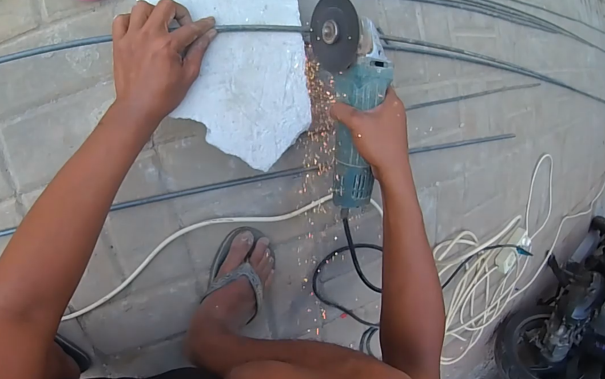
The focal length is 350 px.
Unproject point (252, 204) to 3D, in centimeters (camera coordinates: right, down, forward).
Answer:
(-7.8, 2.3, 54.6)

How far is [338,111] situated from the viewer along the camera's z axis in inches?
16.62

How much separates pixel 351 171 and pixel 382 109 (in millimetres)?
91

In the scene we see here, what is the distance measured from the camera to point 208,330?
1.542ft

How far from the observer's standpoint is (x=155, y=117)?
0.34m

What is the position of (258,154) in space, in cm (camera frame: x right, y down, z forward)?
(-5.6, -4.5, 45.0)

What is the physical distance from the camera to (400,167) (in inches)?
15.67

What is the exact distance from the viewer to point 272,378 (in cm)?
27.3

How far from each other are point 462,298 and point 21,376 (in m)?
1.06

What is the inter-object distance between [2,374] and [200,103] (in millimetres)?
347

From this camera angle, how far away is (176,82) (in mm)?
338

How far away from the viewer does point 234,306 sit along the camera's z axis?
0.50 meters

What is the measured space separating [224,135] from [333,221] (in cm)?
27.6

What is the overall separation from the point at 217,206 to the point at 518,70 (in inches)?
36.19

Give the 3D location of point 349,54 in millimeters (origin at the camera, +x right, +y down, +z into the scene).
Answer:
(60, -156, 389)

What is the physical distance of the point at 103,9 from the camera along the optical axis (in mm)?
376

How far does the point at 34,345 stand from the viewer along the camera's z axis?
0.607 feet
